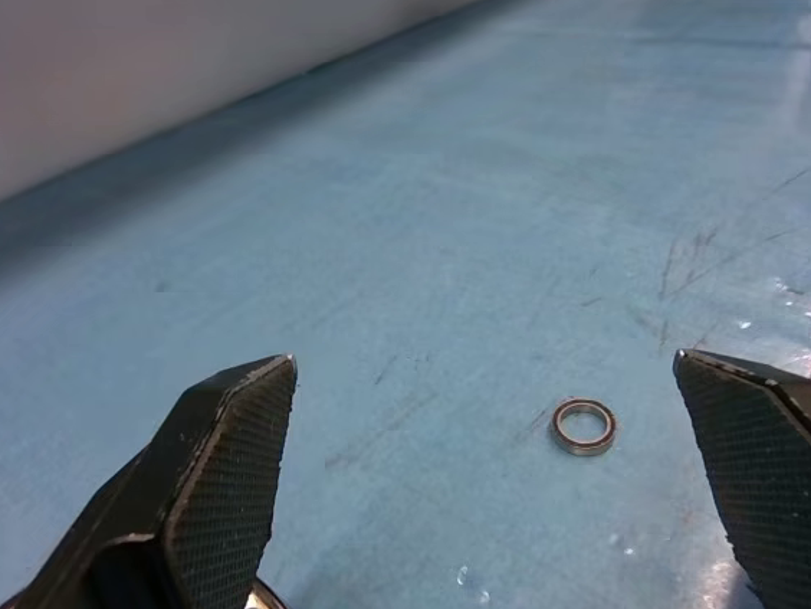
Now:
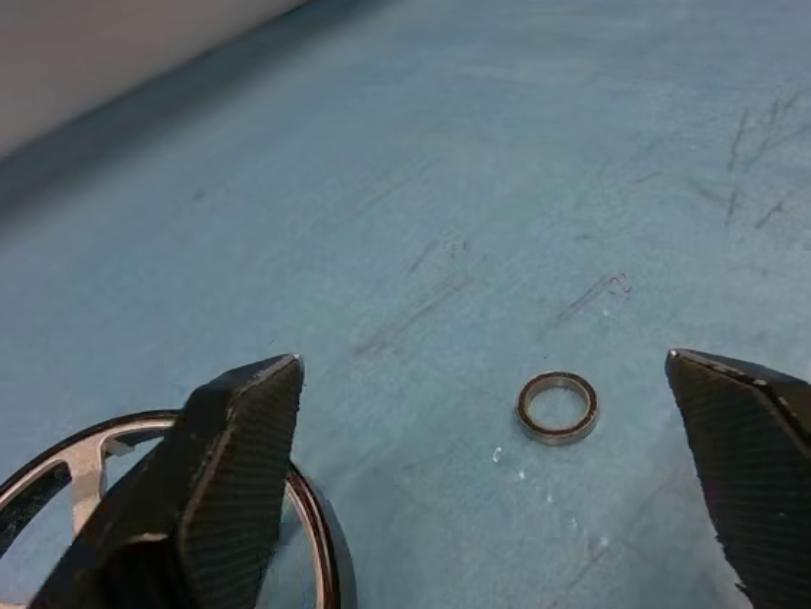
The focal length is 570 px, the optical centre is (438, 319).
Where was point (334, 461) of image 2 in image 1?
[307, 581]
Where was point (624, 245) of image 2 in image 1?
[573, 368]
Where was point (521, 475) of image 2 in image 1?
[486, 597]
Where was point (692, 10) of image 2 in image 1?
[626, 138]
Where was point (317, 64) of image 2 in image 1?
[280, 154]
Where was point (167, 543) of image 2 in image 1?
on the gripper
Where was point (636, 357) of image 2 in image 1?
[585, 481]
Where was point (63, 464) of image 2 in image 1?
hidden
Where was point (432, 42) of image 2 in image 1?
[392, 143]
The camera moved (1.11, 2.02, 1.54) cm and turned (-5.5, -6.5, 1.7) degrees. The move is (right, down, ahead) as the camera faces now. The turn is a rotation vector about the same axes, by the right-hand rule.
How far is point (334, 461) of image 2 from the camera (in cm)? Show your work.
In image 1: (307, 581)
Lens distortion: small
With the camera's turn undone = (307, 581) rotated by (5.5, 6.5, -1.7) degrees = (384, 516)
Disparity in y = 516 - 461 = 55 px
Pixels from centre = 516 - 319 = 197 px
Depth = (focal length × move down - pixels from centre × move ahead) / disparity = (570 × 2.02 - 197 × 1.54) / 55 = (1151.4 - 303.38) / 55 = 848.02 / 55 = 15.4 cm
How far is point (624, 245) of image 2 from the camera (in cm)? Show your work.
In image 1: (573, 368)
Lens distortion: small
With the camera's turn undone = (573, 368) rotated by (5.5, 6.5, -1.7) degrees = (644, 309)
Disparity in y = 309 - 245 = 64 px
Pixels from centre = 309 - 319 = -10 px
Depth = (focal length × move down - pixels from centre × move ahead) / disparity = (570 × 2.02 - (-10) × 1.54) / 64 = (1151.4 - (-15.4)) / 64 = 1166.8 / 64 = 18.2 cm
